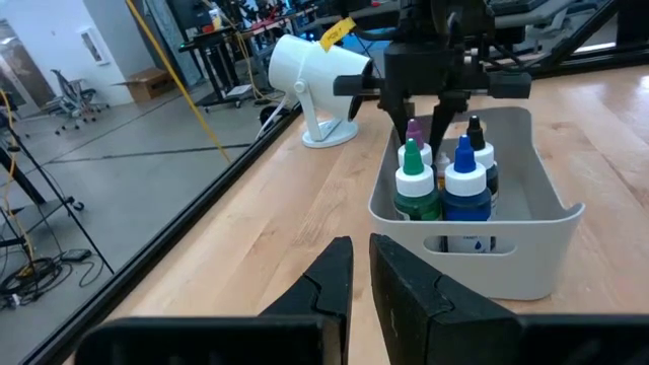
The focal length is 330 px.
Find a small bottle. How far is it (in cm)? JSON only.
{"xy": [464, 194], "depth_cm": 23.4}
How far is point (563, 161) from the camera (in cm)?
38.8
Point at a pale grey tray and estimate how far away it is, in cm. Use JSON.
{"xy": [512, 273], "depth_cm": 23.1}
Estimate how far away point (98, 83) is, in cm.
495.5
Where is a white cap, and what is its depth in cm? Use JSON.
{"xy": [416, 186], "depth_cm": 24.1}
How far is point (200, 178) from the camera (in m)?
2.557
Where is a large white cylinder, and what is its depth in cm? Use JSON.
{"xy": [300, 61], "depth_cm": 51.7}
